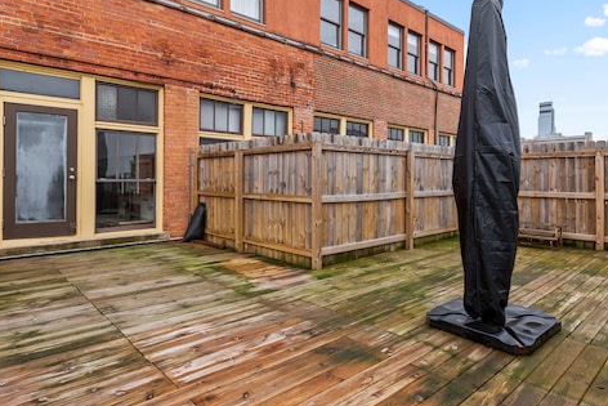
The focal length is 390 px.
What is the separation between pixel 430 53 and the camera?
1336 cm

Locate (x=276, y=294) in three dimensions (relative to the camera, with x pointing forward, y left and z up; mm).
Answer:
(3975, 275, -920)

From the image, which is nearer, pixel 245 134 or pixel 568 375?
pixel 568 375

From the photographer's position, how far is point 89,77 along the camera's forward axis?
6.24 meters

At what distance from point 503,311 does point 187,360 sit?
215 cm

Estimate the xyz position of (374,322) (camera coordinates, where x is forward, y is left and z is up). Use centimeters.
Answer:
(315, -57, -96)

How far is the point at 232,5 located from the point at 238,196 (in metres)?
4.37

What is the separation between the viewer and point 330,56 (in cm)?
974

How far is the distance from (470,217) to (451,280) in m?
1.94

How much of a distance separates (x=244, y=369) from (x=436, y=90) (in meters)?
12.8

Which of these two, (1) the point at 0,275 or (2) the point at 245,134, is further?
(2) the point at 245,134

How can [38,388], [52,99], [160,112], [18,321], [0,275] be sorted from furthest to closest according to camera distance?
1. [160,112]
2. [52,99]
3. [0,275]
4. [18,321]
5. [38,388]

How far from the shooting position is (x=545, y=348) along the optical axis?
2648 mm

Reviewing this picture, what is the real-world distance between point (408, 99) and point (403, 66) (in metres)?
1.08

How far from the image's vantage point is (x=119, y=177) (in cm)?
666

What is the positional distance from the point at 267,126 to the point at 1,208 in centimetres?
490

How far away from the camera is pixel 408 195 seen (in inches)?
257

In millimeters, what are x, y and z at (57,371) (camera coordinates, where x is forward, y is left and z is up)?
(2405, 1472, -1006)

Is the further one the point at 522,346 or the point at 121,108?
the point at 121,108

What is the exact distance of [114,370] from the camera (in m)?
2.41

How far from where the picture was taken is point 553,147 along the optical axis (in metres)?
6.79

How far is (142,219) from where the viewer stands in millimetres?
7009

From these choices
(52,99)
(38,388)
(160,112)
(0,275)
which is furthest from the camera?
(160,112)
